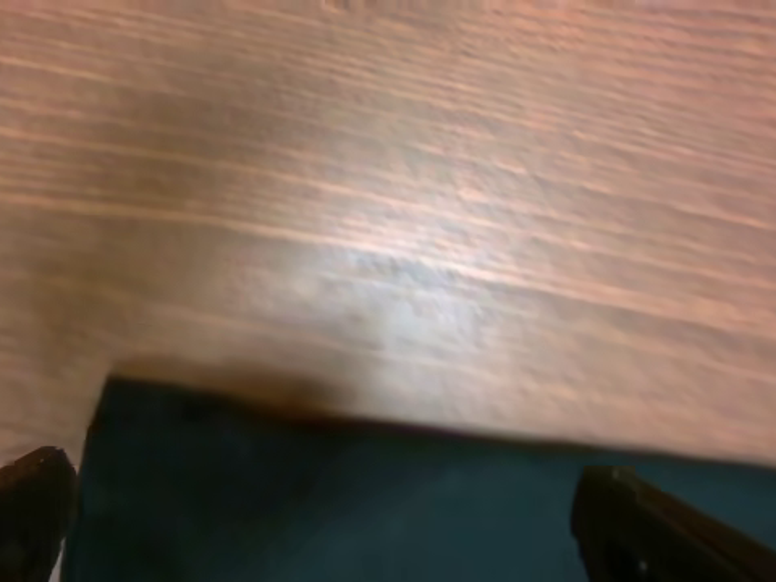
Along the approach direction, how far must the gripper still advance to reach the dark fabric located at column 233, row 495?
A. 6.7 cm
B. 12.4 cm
A

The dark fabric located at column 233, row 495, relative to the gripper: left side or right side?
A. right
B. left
B

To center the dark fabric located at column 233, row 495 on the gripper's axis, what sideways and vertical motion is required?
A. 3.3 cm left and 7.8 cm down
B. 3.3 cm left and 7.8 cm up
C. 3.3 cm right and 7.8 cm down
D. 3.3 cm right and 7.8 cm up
A

